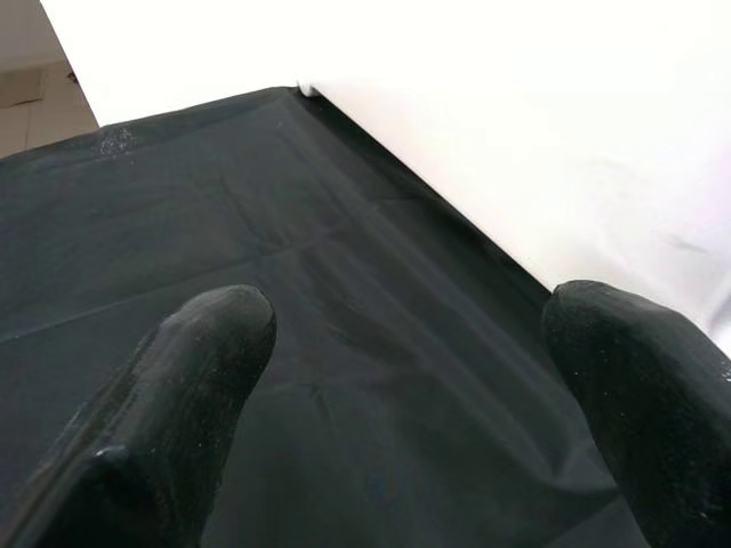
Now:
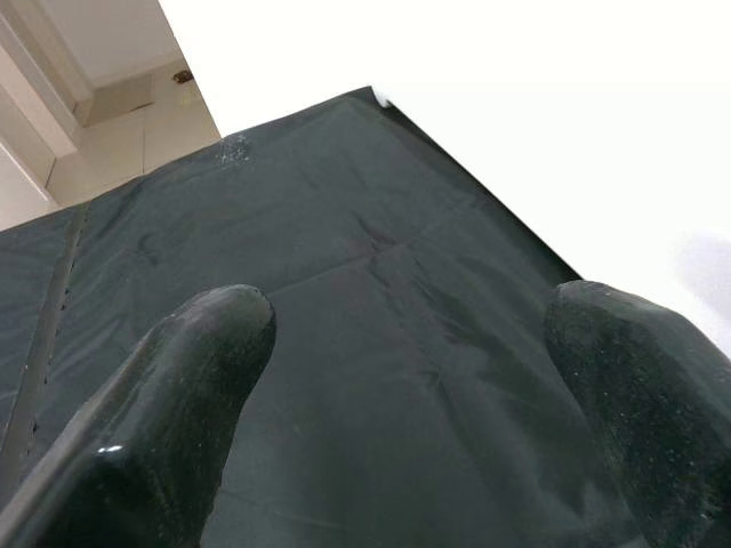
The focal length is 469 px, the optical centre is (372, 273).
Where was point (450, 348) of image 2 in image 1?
[337, 361]
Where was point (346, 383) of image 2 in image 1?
hidden
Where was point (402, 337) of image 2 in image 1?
[284, 348]
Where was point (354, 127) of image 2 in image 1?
[253, 127]
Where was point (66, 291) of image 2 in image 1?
out of view
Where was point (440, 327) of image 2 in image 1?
[328, 337]
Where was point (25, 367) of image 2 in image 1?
out of view
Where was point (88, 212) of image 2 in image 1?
out of view
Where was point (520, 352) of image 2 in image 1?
[412, 364]
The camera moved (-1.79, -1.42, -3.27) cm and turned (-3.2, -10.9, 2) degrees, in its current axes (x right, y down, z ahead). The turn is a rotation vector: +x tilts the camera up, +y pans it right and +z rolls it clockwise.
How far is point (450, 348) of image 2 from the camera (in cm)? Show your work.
In image 1: (337, 361)
Lens distortion: small
Corrected for the turn = (337, 361) rotated by (3.2, 10.9, -2) degrees = (429, 334)
Shift in x = 429 − 450 = -21 px
Pixels from centre = 429 − 372 = 57 px
Depth = (focal length × move right − pixels from centre × move ahead) / shift = (469 × (-1.79) − 57 × (-3.27)) / (-21) = (-839.51 − (-186.39)) / (-21) = -653.12 / (-21) = 31.1 cm
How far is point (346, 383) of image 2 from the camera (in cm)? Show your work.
In image 1: hidden, so can't triangulate
Depth ≈ 30.6 cm
